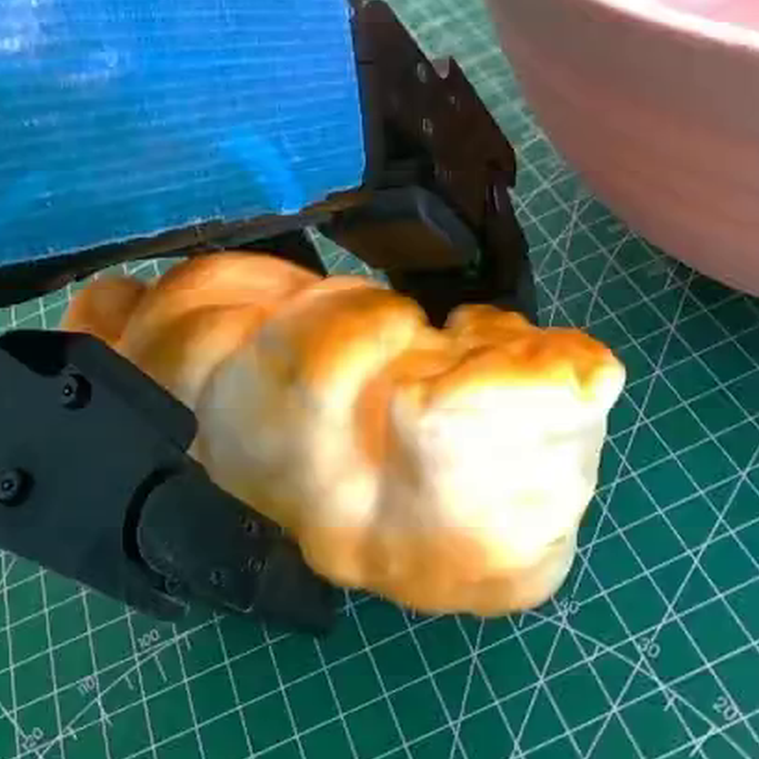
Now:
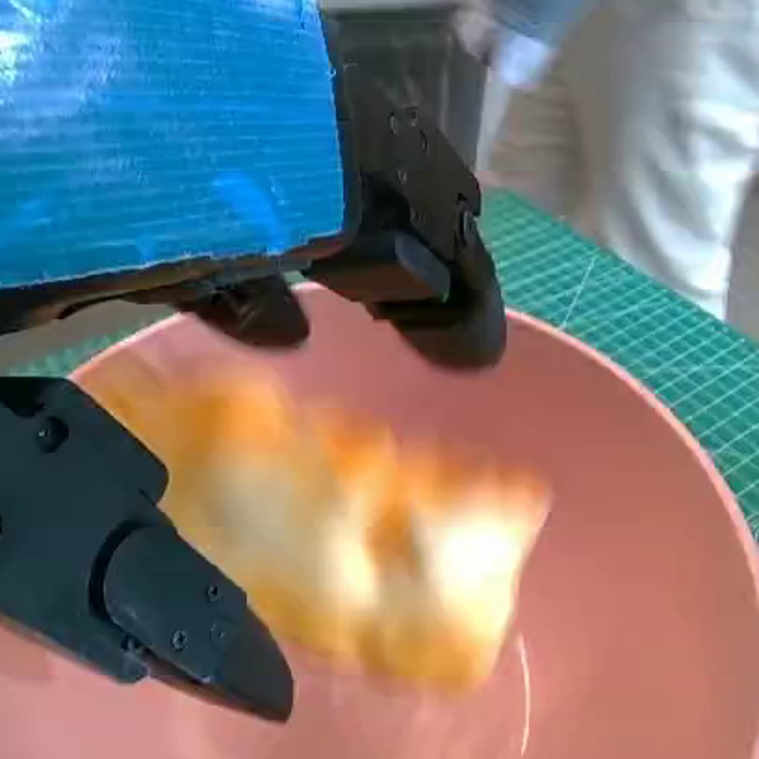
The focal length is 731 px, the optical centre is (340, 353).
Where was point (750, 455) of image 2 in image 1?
out of view
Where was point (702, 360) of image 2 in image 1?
out of view
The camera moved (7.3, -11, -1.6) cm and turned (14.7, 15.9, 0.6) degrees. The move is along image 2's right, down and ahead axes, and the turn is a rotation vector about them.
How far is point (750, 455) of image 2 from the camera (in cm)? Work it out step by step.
Same point in image 1: out of view, so can't triangulate
Depth by eye ≈ 31.2 cm
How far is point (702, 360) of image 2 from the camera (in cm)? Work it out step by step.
Same point in image 1: out of view, so can't triangulate
Depth by eye ≈ 35.8 cm
